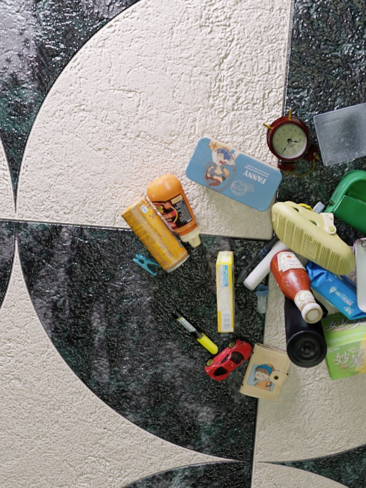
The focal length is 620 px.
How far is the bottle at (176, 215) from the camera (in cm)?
118.2
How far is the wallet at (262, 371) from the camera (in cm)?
128.8
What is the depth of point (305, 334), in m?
1.106
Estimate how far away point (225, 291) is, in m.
1.189
